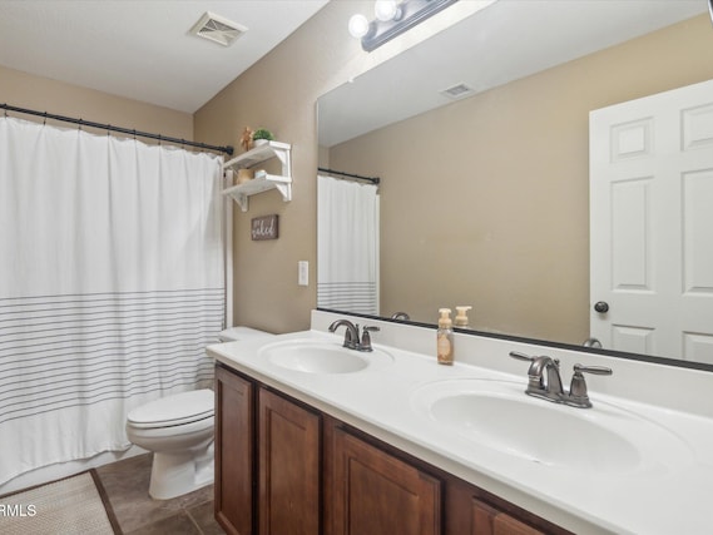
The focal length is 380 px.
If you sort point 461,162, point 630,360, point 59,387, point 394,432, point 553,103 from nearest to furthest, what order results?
point 394,432, point 630,360, point 553,103, point 461,162, point 59,387

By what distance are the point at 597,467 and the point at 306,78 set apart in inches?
77.2

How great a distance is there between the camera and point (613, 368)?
0.96 m

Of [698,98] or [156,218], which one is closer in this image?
[698,98]

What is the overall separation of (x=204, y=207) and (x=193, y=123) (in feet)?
3.16

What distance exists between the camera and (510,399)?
97 cm

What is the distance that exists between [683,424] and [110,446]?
262 cm

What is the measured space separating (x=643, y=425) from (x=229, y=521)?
1466 mm

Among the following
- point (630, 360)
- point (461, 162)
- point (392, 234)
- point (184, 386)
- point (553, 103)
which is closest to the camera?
point (630, 360)

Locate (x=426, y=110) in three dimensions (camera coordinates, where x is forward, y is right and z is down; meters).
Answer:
(1.45, 0.26, -0.59)

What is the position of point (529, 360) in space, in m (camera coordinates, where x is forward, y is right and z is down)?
(1.04, 0.46, 0.25)

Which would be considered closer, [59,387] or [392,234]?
[392,234]

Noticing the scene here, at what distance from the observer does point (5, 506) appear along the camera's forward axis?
1786 mm

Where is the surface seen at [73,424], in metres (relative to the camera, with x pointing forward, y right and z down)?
(2.08, -1.58, 0.87)

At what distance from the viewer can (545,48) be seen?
44.9 inches

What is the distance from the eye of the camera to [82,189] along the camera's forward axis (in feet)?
6.96

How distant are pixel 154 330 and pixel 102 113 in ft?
5.22

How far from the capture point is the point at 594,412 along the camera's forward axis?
0.88 meters

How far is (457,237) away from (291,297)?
3.51ft

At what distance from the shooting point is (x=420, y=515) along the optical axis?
76 cm

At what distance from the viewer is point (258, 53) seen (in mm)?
2216

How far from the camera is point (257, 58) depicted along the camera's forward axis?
2268 millimetres

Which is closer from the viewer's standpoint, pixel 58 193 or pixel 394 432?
pixel 394 432
